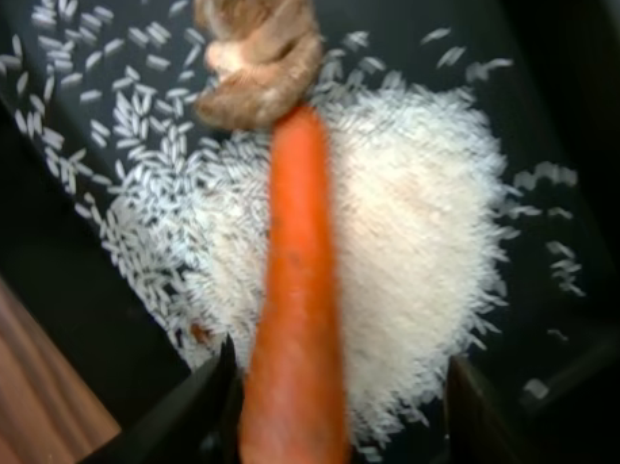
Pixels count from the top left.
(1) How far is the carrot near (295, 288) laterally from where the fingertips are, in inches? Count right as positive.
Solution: -0.5
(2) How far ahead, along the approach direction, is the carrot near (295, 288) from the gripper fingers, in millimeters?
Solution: 33
